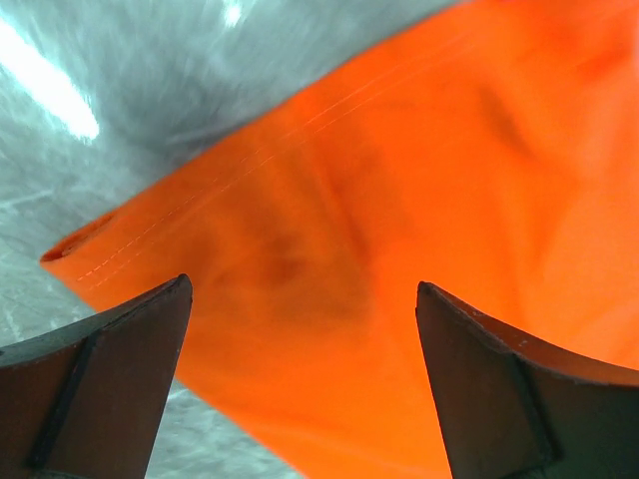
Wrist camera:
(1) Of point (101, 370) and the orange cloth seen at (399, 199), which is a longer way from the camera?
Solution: the orange cloth seen at (399, 199)
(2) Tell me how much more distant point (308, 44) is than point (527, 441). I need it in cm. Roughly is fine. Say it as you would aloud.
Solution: nine centimetres
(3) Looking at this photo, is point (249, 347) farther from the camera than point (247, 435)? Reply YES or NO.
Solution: NO
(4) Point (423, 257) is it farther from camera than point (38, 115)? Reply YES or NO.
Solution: YES
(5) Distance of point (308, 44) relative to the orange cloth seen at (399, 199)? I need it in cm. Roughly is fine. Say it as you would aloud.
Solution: nine centimetres
